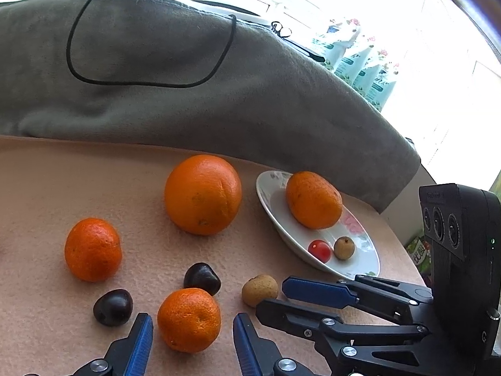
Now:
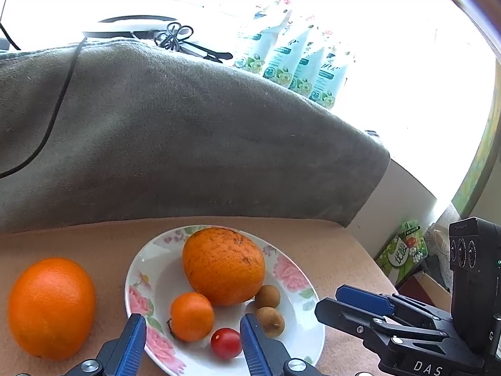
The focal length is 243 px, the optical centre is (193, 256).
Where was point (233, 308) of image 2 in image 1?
[317, 234]
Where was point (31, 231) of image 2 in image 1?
[156, 147]
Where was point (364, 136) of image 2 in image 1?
[403, 141]
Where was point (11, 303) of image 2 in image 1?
[184, 173]
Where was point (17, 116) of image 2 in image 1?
[183, 51]
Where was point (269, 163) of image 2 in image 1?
[339, 143]
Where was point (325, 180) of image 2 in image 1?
[372, 167]
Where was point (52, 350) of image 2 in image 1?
[218, 216]
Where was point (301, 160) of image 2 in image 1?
[359, 146]
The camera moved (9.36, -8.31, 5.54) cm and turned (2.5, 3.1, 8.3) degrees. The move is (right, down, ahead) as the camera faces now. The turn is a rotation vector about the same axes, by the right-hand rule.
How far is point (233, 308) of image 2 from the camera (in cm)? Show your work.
Match in image 1: (317, 234)
Lens distortion: too large to triangulate
Depth by eye ≈ 21.7 cm
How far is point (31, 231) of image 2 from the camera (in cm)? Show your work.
Match in image 1: (156, 147)
Lens distortion: too large to triangulate
Depth by eye ≈ 21.0 cm
